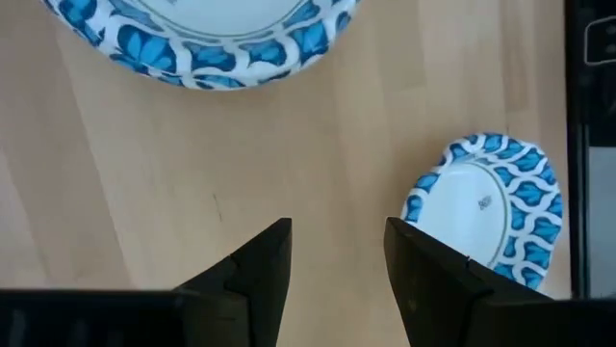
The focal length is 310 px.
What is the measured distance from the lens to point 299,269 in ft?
0.870

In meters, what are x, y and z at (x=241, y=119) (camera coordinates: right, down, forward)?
(-0.053, -0.044, 0.238)

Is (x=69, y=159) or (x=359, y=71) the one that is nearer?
(x=69, y=159)

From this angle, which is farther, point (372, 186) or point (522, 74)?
point (522, 74)

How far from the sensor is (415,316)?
0.265 feet

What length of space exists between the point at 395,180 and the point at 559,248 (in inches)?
9.27

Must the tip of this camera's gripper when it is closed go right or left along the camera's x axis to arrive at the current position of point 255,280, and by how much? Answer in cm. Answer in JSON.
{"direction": "left", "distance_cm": 2.1}

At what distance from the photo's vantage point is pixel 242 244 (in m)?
0.248

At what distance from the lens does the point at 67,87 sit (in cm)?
20.2

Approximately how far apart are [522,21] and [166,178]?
36.3 cm

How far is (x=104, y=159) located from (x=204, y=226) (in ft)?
0.270

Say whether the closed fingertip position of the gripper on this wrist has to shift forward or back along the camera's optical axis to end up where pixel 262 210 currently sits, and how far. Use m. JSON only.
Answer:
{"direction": "forward", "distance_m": 0.140}

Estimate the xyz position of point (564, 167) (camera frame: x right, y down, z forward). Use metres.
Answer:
(0.282, -0.011, 0.342)

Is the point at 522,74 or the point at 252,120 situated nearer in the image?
the point at 252,120

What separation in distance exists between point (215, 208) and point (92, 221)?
8.2 cm

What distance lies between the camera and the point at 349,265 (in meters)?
0.278

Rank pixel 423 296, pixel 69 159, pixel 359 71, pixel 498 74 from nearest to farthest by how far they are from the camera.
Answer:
pixel 423 296 < pixel 69 159 < pixel 359 71 < pixel 498 74

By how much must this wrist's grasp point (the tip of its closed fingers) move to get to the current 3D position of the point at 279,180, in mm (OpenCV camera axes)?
(-35, -16, 142)

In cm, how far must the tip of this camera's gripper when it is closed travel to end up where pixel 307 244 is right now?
15.9

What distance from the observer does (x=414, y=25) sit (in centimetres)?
27.5

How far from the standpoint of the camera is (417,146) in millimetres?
290

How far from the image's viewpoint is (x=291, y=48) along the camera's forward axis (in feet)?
0.550

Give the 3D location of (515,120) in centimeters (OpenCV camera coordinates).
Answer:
(21.3, -5.9, 32.1)

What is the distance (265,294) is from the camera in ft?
0.224

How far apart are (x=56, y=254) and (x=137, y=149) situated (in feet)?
0.291

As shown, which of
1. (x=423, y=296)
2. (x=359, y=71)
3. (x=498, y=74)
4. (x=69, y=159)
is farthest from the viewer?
(x=498, y=74)

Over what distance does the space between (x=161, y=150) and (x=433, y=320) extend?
211 millimetres
